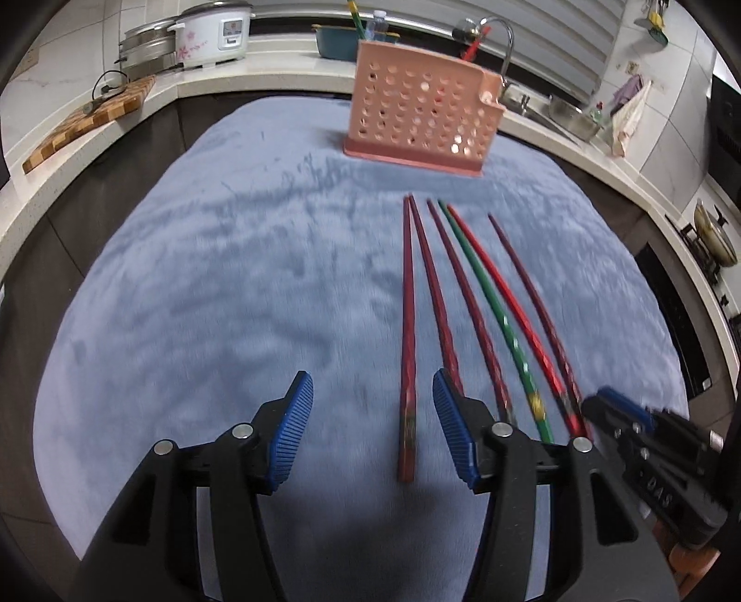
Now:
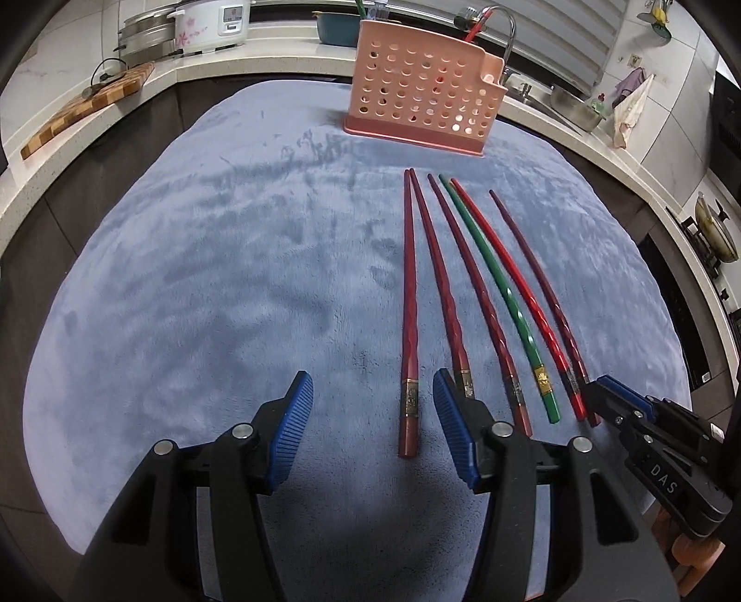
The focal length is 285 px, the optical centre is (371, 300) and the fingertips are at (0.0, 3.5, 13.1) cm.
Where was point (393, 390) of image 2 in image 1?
[392, 422]
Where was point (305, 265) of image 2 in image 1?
[307, 300]
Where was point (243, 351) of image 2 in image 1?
[249, 384]
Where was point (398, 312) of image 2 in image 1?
[397, 345]
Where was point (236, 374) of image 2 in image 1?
[243, 406]
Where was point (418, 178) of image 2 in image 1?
[418, 205]
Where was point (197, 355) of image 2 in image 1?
[205, 388]
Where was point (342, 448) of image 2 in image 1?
[344, 474]
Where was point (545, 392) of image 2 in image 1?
[539, 419]
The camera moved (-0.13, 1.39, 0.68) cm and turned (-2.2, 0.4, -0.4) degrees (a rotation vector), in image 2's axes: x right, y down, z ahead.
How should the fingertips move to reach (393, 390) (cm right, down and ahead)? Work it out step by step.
Match in image 1: (392, 422)
Lens distortion: too large to triangulate
Depth by eye: about 13.9 cm
Right of the camera = (x - centre x) * depth / focal length = (393 - 371) * 13.9 / 285 = 1.1 cm
Down from the camera = (y - centre y) * depth / focal length = (390 - 300) * 13.9 / 285 = 4.4 cm
Offset = (right, down, depth) - fingertips = (1.1, 4.4, 13.9) - (0.0, 3.5, 13.1) = (1.1, 0.9, 0.8) cm
Between the fingers? maybe
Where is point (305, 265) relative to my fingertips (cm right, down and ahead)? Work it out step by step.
Match in image 1: (307, 300)
Lens distortion: small
Without the rotation = (307, 300) rotated by (2.2, -0.4, 0.4) degrees = (305, 289)
Shift in y = 289 - 265 = 24 px
Pixels from centre = 289 - 300 = -11 px
Depth = (focal length * move down - pixels from centre * move ahead) / shift = (285 * 1.39 - (-11) * 0.68) / 24 = (396.15 - (-7.48)) / 24 = 403.63 / 24 = 16.8 cm
Right of the camera = (x - centre x) * depth / focal length = (305 - 371) * 16.8 / 285 = -3.9 cm
Down from the camera = (y - centre y) * depth / focal length = (265 - 300) * 16.8 / 285 = -2.1 cm
Offset = (right, down, depth) - fingertips = (-3.9, -2.1, 16.8) - (0.0, 3.5, 13.1) = (-3.9, -5.6, 3.7) cm
Between the fingers? no
